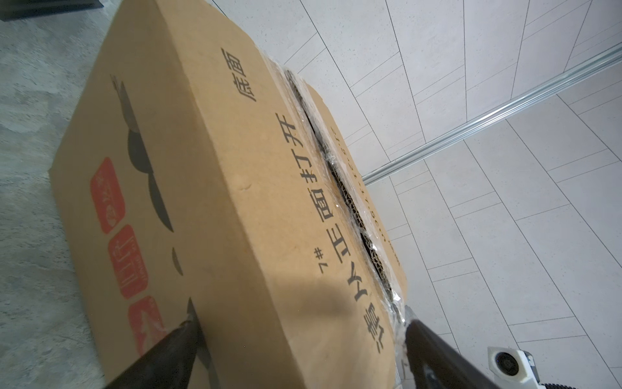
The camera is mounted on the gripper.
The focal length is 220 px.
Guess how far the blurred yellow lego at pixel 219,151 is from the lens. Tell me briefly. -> This photo doesn't show any blurred yellow lego.
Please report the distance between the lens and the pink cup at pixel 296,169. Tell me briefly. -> I don't see the pink cup anywhere in the frame.
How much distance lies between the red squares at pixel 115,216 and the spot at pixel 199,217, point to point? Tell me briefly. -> From the red squares at pixel 115,216 to the spot at pixel 199,217 it is 81 millimetres.
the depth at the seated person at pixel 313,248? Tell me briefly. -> I can't find the seated person in this picture.
